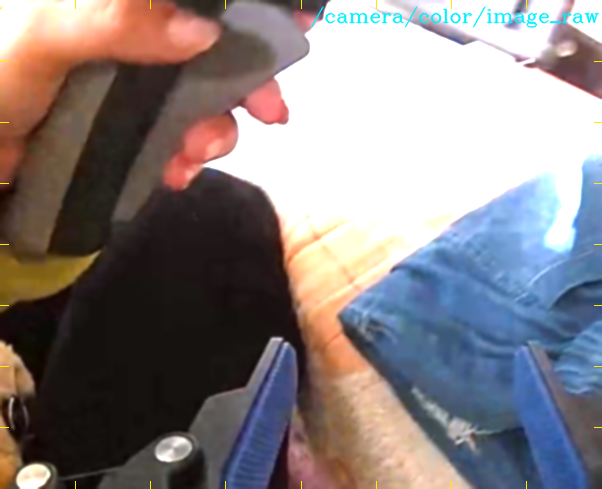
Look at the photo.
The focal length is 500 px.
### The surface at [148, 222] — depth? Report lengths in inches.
Estimated at 13.2 inches.

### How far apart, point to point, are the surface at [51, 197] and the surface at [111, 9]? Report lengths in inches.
Straight line: 2.4 inches.

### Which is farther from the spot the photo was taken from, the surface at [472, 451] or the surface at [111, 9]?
the surface at [472, 451]

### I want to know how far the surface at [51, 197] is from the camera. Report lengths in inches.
Estimated at 5.5 inches.

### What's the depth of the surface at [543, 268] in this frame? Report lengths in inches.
Estimated at 7.9 inches.

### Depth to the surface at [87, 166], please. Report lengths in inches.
It's about 5.4 inches away.

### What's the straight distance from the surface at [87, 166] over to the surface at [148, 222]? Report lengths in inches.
About 8.0 inches, straight-line.

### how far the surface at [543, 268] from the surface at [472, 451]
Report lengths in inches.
roughly 3.4 inches

